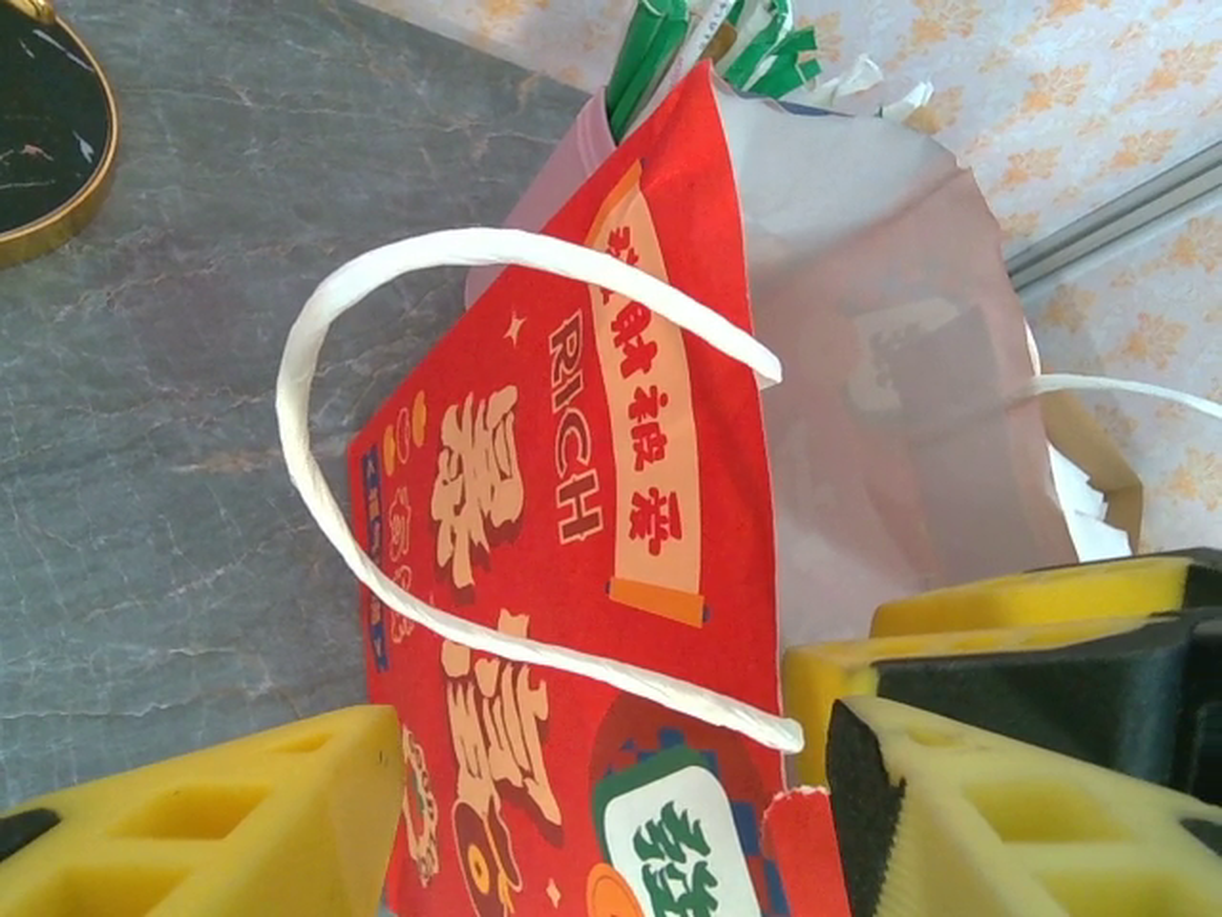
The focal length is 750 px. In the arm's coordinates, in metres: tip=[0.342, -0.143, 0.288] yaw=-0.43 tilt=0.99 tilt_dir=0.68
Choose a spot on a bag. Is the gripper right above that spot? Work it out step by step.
Bag: at (562, 476)
Going straight down, the gripper lands at: (245, 764)
Gap right in the picture: about 0.028 m
Gap up in the picture: about 0.062 m
Picture right, in the arm's axes = (cos(yaw), sin(yaw)) = (cos(-0.43), sin(-0.43)) = (0.909, -0.417)
Picture up, in the arm's axes = (-sin(yaw), cos(yaw)) = (0.417, 0.909)
Move = gap right * picture right + gap up * picture up = 0.028 * (0.909, -0.417) + 0.062 * (0.417, 0.909) = (0.051, 0.045) m
Goal = tip + move = (0.342, -0.143) + (0.051, 0.045) = (0.393, -0.098) m
Length of the move = sqrt(0.051^2 + 0.045^2) = 0.068 m
Lined up (within 0.02 m)? 0.068 >= 0.02, so no
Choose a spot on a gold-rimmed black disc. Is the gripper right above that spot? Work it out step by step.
Gold-rimmed black disc: at (58, 100)
Going straight down, the gripper lands at: (245, 764)
Gap right in the picture: about -0.126 m
Gap up in the picture: about 0.273 m
Picture right, in the arm's axes = (cos(yaw), sin(yaw)) = (cos(-0.43), sin(-0.43)) = (0.909, -0.417)
Picture up, in the arm's axes = (-sin(yaw), cos(yaw)) = (0.417, 0.909)
Move = gap right * picture right + gap up * picture up = -0.126 * (0.909, -0.417) + 0.273 * (0.417, 0.909) = (-0.001, 0.301) m
Goal = tip + move = (0.342, -0.143) + (-0.001, 0.301) = (0.341, 0.158) m
Length of the move = sqrt((-0.001)^2 + 0.301^2) = 0.301 m
Lined up (within 0.02 m)? 0.301 >= 0.02, so no
